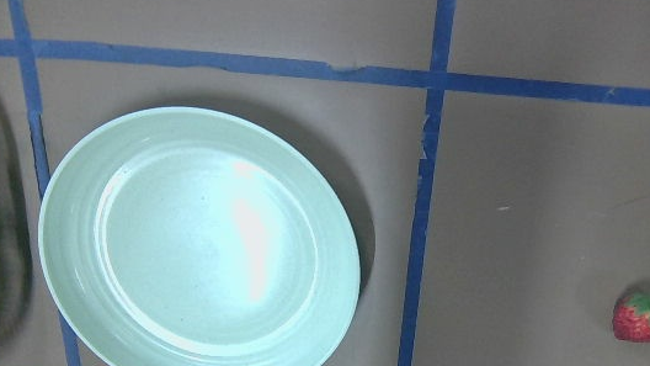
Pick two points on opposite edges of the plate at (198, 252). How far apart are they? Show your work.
Real size: about 19.4 cm
Edges: (41, 254), (357, 254)
Apparent size = 357 - 41 = 316 px
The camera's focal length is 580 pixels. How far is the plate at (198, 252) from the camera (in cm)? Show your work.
Distance from the camera = focal length * real size / apparent size = 580 * 19.4 / 316 = 35.6 cm
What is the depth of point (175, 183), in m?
0.351
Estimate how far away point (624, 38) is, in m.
0.317
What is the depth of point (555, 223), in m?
0.361
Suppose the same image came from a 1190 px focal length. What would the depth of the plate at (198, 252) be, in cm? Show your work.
Distance from the camera = focal length * real size / apparent size = 1190 * 19.4 / 316 = 73.1 cm
